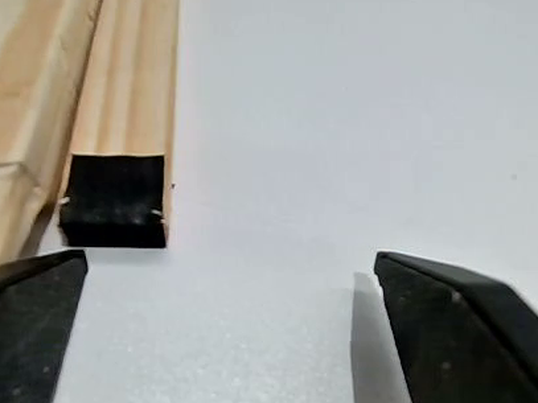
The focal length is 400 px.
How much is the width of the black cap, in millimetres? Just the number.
24
